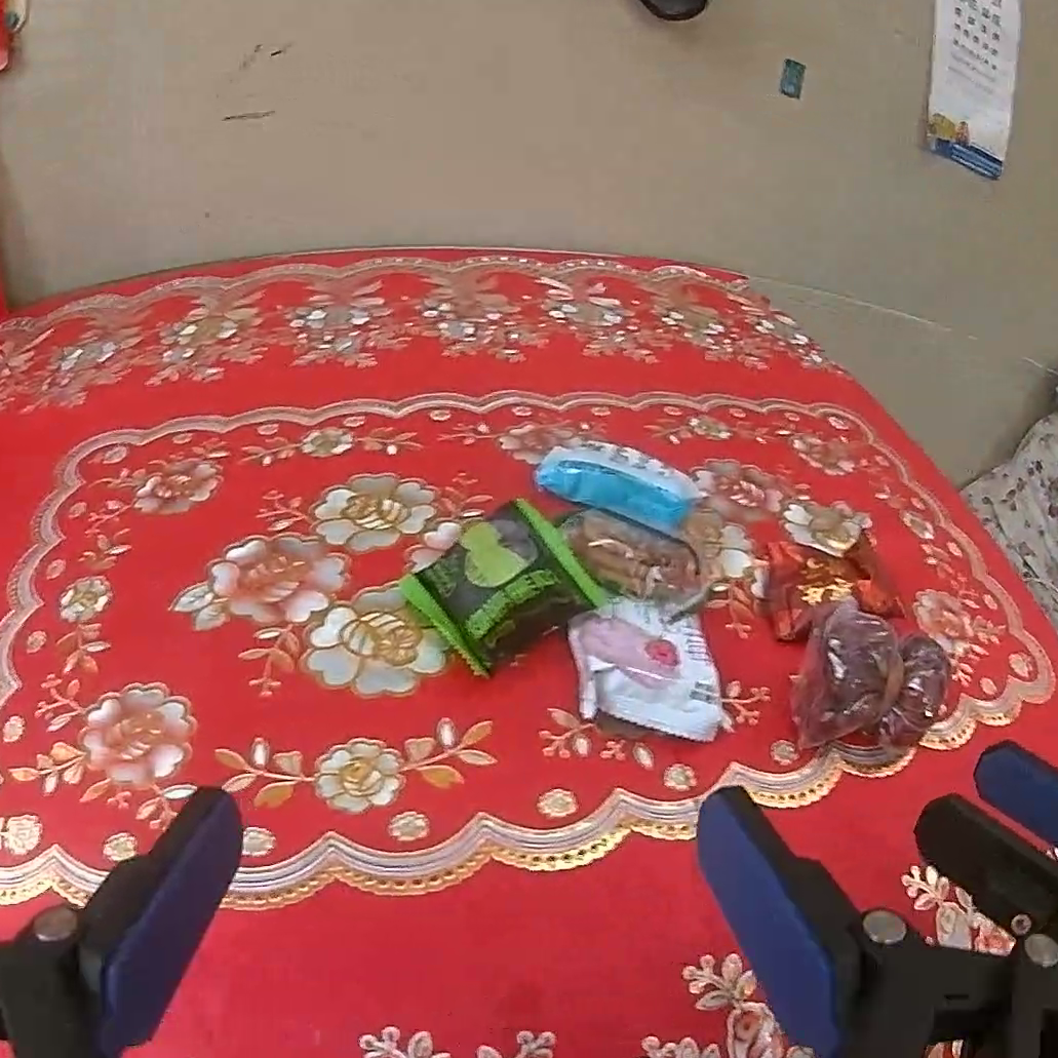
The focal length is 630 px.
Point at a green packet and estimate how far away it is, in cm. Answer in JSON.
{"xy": [513, 583], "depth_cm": 23.2}
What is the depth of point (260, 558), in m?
0.274
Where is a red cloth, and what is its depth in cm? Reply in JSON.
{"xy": [473, 1009], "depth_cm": 16.5}
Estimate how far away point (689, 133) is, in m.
0.489
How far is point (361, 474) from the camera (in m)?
0.317
